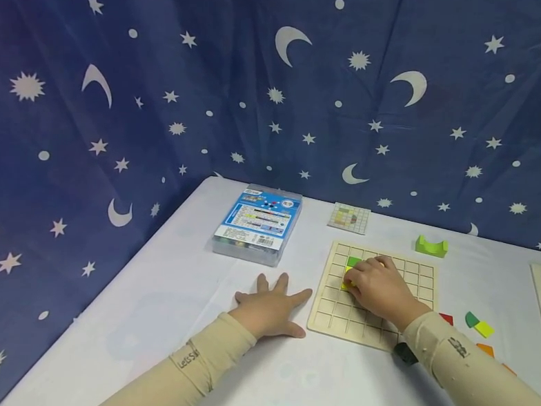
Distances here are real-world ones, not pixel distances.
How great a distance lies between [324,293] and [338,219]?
8.68 inches

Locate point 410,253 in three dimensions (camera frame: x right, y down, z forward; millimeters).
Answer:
(297, 119, 667)

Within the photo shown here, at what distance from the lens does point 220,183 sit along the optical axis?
0.828 meters

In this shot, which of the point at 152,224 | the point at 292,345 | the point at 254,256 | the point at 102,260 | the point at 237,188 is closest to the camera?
the point at 292,345

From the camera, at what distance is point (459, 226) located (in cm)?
71.6

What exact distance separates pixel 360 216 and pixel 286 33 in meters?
0.446

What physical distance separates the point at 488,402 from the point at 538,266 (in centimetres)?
48.1

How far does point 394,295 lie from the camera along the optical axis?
1.550ft

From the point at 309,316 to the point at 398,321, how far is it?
0.160 meters

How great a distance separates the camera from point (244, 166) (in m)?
0.793

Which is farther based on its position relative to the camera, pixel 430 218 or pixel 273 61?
pixel 430 218

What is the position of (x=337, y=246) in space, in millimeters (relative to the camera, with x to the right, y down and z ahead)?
(142, 103, 682)

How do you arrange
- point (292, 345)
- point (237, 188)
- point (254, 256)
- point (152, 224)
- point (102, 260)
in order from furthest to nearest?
point (237, 188) → point (152, 224) → point (254, 256) → point (102, 260) → point (292, 345)

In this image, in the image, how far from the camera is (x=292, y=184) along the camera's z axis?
787 mm

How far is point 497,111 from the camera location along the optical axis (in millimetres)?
520

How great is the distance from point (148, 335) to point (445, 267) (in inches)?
22.14

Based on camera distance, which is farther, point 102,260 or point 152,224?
point 152,224

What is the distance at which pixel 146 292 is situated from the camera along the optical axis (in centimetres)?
60.2

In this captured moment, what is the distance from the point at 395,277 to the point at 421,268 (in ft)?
0.538

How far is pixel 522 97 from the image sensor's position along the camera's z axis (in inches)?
19.30

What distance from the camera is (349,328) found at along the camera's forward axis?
0.545 metres

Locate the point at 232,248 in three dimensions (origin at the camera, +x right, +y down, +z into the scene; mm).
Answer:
(-71, 97, 651)

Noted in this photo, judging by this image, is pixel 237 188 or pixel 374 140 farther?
pixel 237 188
